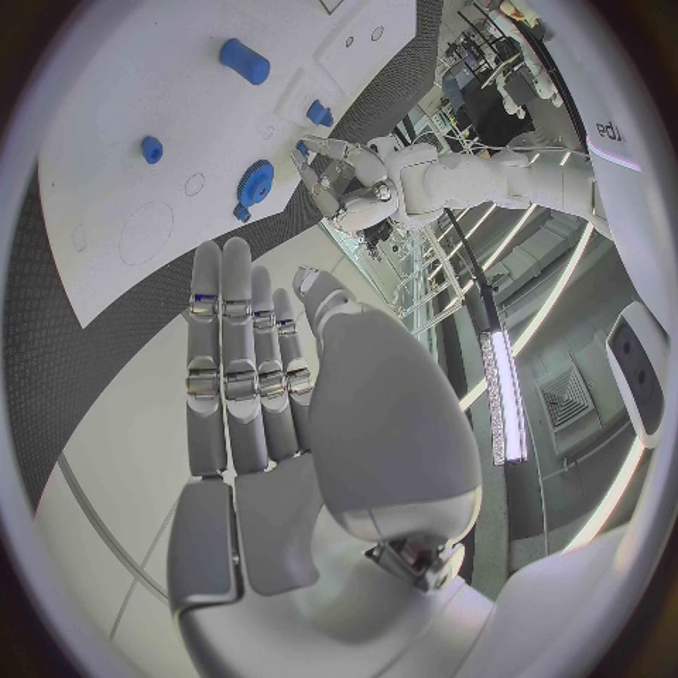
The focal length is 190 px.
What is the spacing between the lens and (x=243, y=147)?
16.2 cm

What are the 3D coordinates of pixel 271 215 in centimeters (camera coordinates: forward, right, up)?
(37.1, -13.2, 21.5)

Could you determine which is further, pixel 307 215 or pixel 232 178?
pixel 307 215

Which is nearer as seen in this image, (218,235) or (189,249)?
(189,249)

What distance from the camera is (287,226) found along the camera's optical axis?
0.51 metres

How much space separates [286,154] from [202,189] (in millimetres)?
141

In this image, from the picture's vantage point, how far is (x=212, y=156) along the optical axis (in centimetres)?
13.6

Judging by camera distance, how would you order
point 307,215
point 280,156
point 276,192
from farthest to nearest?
point 307,215 > point 276,192 > point 280,156

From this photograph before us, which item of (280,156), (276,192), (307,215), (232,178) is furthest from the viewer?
(307,215)

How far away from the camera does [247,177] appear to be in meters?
0.20

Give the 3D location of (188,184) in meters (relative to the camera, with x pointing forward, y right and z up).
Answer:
(0.136, -0.146, 0.125)

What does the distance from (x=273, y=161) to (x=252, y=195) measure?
0.183ft

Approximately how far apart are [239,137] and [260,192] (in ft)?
0.29

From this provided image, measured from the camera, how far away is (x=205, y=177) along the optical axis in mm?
149

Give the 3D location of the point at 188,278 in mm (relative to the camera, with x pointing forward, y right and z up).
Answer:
(254, -236, 78)

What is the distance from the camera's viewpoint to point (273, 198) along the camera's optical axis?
0.31m

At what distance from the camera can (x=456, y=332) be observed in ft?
7.58

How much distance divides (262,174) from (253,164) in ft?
0.06

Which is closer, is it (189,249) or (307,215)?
(189,249)

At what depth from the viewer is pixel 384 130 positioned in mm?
440

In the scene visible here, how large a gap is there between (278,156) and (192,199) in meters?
0.14

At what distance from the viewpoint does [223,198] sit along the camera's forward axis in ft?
0.66

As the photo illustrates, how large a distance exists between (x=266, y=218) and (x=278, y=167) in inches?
4.92
